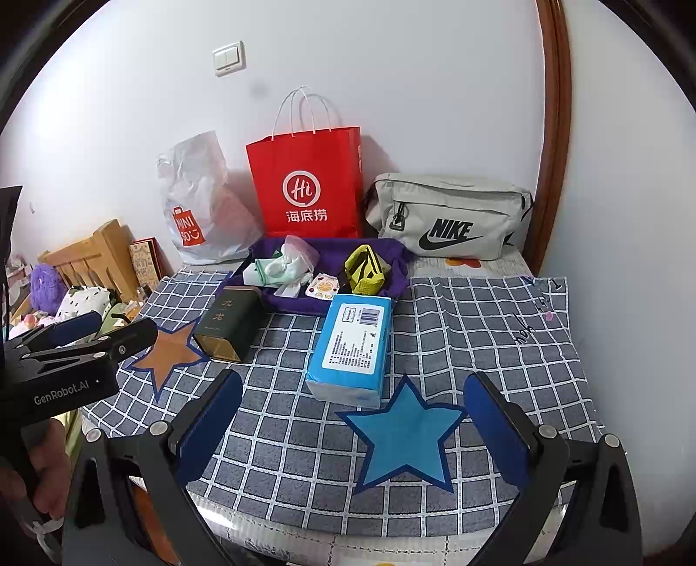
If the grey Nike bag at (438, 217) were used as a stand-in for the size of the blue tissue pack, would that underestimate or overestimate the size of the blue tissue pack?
overestimate
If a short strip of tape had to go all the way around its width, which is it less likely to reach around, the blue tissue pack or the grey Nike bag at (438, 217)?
the grey Nike bag
